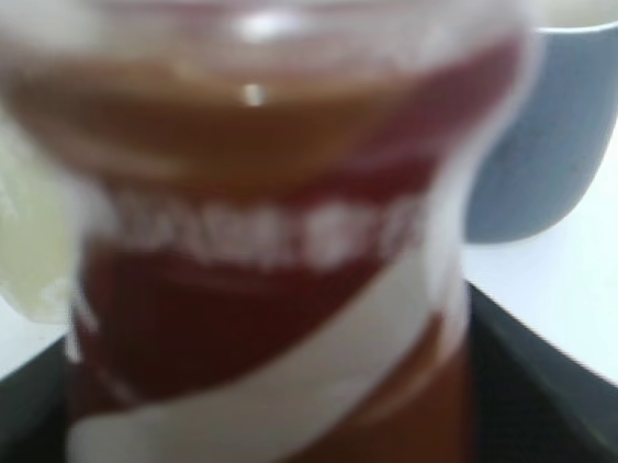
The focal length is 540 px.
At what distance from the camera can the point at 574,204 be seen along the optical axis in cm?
19.4

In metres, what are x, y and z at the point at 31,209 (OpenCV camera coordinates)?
(-0.070, -0.006, 0.135)

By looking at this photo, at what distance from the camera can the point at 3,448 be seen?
0.206 feet

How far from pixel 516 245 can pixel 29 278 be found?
162 mm

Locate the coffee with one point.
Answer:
(268, 269)

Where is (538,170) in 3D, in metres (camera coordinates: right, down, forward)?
(0.072, -0.019, 0.171)

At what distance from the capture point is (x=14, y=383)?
7.7 centimetres

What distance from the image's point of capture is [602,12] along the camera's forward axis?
17.9cm

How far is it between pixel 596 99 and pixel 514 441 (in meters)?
0.12

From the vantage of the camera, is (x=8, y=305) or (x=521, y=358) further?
(x=8, y=305)

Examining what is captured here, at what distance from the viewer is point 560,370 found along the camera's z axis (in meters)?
0.08

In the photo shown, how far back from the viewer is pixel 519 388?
8.1 centimetres

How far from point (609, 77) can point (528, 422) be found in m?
0.12

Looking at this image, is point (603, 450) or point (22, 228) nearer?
point (603, 450)

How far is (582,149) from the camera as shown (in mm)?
172

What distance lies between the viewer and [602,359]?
16.7cm

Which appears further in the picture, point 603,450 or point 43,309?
point 43,309
